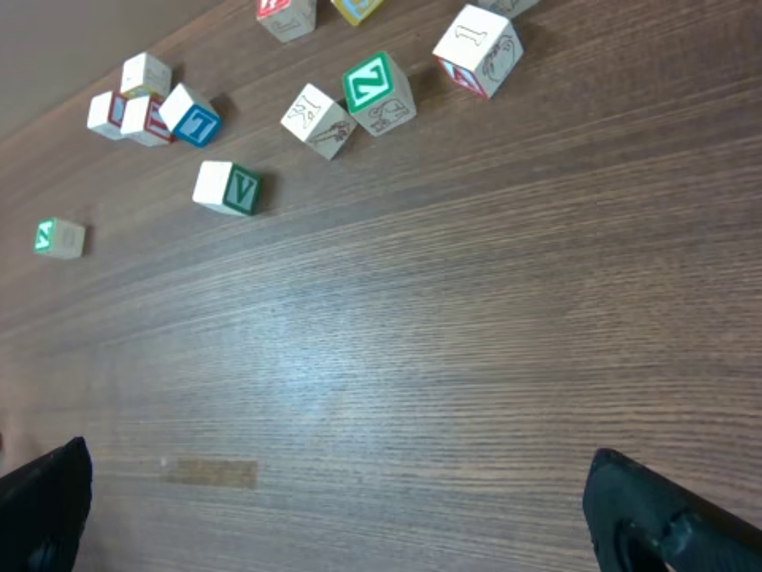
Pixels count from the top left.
How far in front of the end effector tip, along its axis, is the cream cube at (x=478, y=50)? I need it in centimetres. Leave out the unit.
=> 21.3
The gripper must shift which way to line up with the cream cube at (x=478, y=50), left or right?
=> right
Measure how far the cream cube at (x=478, y=50) sits above or below the gripper's centerline in the wrist view. I need it in centimetres. Leave out the unit. Positive means down.
=> -7.1
